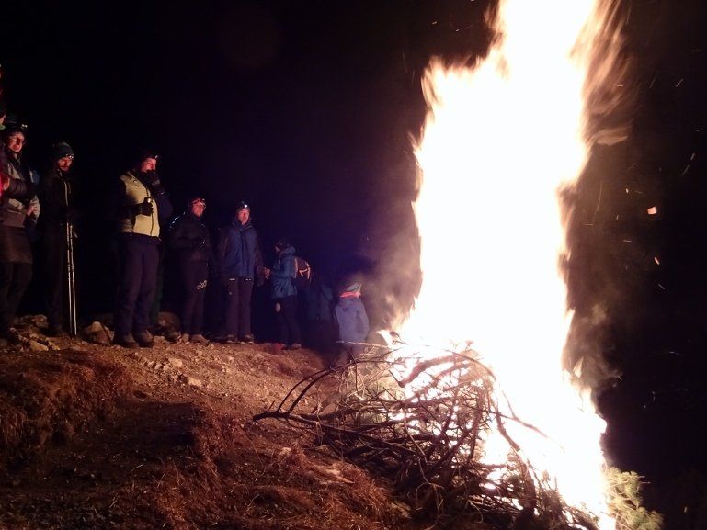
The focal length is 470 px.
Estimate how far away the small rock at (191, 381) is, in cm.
505.9
